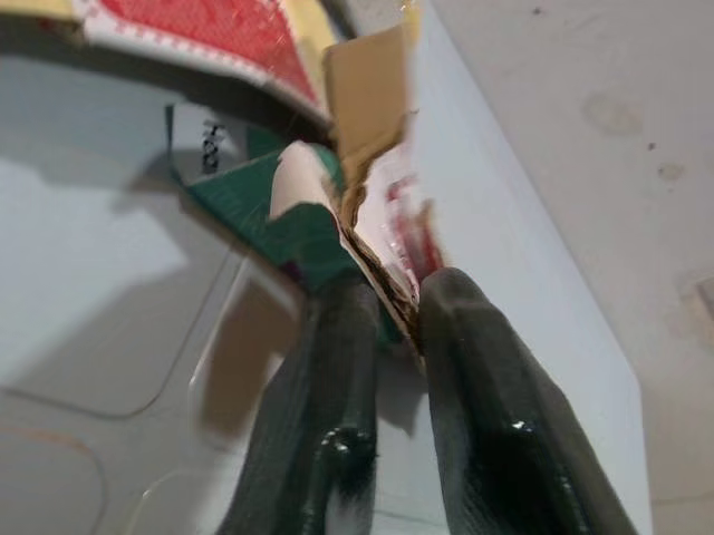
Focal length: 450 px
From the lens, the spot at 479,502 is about 6.3 centimeters away.
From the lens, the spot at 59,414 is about 7.4 centimeters away.
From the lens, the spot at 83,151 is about 9.7 centimeters away.
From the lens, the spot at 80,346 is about 8.1 centimeters away.
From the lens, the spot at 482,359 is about 6.6 centimeters away.
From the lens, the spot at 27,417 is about 7.0 centimeters away.
